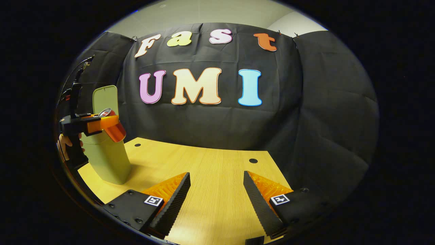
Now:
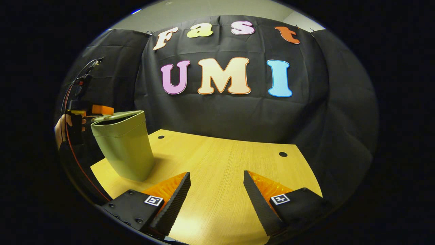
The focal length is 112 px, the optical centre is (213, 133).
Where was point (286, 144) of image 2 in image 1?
[257, 151]
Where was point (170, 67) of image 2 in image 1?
[147, 77]
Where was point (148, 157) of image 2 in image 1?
[126, 163]
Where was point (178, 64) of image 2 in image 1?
[154, 74]
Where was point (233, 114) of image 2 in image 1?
[204, 123]
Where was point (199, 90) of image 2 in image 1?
[173, 100]
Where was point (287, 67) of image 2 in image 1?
[258, 76]
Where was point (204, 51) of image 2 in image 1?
[180, 61]
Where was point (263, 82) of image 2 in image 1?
[233, 92]
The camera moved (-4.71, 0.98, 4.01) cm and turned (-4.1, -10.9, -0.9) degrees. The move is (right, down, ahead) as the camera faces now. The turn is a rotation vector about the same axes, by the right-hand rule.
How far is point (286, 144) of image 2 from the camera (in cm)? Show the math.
Match in image 1: (257, 151)
Lens distortion: too large to triangulate
Estimated depth ≈ 66.9 cm
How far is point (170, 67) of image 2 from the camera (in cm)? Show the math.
Match in image 1: (147, 77)
Lens distortion: too large to triangulate
Estimated depth ≈ 69.6 cm
